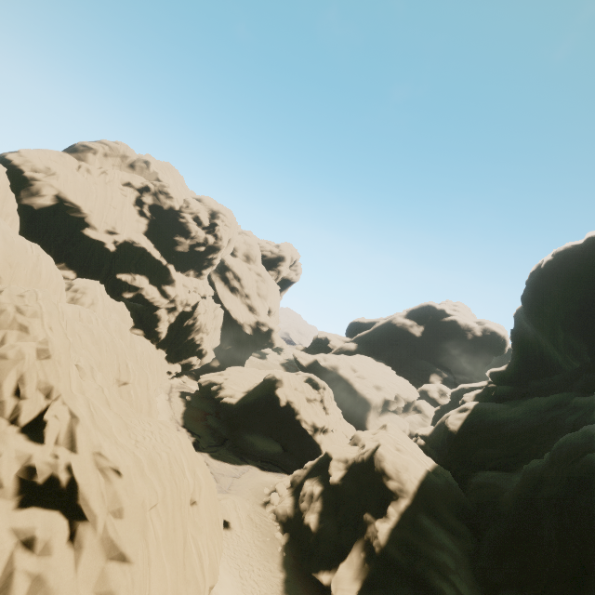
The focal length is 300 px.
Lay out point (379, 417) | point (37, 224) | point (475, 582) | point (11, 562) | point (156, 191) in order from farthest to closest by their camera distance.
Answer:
point (379, 417), point (156, 191), point (37, 224), point (475, 582), point (11, 562)

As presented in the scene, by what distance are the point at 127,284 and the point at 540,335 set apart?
66.7m

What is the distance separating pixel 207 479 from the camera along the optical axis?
1692cm

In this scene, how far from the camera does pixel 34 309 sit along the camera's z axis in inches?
630

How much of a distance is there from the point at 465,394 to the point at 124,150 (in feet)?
256

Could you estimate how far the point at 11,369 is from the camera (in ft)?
44.3

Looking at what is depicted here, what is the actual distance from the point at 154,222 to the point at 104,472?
5665cm

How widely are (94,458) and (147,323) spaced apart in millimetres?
45395

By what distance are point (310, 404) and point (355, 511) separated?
20.5m

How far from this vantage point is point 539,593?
1916 cm

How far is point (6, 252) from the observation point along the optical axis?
89.4 ft

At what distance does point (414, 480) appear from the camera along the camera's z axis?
2773 centimetres

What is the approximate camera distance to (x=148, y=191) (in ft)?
196

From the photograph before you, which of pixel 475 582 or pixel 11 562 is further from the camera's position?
pixel 475 582

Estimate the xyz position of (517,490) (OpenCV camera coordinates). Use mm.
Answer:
(17022, 14934, 23031)

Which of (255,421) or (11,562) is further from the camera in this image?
(255,421)

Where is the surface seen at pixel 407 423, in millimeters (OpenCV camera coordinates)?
(27102, 30990, 73188)

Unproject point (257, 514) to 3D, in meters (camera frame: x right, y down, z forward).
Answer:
(-4.00, 21.97, 30.11)

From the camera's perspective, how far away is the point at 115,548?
10836 millimetres

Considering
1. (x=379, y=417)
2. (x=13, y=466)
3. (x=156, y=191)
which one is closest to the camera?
(x=13, y=466)

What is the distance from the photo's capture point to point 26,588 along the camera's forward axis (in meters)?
9.42

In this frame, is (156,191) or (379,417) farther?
(379,417)

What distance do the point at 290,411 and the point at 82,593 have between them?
116ft
